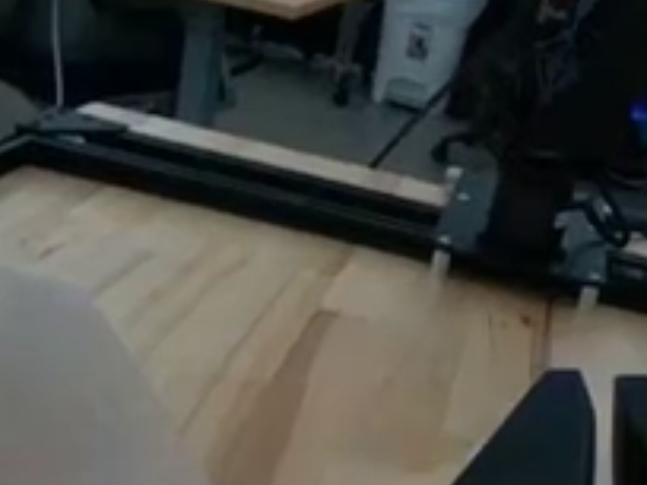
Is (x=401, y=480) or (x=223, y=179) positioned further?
(x=223, y=179)

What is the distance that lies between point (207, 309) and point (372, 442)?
168 mm

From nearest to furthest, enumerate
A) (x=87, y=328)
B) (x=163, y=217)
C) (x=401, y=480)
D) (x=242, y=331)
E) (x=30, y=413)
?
(x=30, y=413)
(x=87, y=328)
(x=401, y=480)
(x=242, y=331)
(x=163, y=217)

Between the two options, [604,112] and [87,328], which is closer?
[87,328]

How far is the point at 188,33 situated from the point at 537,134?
2.505 m

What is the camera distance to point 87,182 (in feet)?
2.809

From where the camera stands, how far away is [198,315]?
2.169 ft

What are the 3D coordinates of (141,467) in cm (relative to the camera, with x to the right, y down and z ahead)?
(-6.0, 7.7, 36.4)

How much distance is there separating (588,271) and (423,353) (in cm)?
19.0

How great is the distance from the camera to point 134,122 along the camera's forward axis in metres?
0.971

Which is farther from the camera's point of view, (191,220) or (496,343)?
(191,220)

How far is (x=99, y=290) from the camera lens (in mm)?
669

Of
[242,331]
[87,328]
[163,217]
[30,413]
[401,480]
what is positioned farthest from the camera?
[163,217]

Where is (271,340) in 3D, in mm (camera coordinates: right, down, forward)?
(-29, 60, 643)

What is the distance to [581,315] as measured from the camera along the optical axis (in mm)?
757

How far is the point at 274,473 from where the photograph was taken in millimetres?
506

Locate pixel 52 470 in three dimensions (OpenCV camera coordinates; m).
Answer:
(-0.082, 0.071, 0.338)

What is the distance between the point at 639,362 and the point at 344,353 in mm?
213

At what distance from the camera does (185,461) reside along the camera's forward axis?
1.243 feet

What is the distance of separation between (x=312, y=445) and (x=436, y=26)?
173.38 inches

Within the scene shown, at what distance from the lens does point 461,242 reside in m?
0.784

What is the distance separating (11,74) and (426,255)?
278.1 centimetres

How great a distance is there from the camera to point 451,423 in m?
0.576
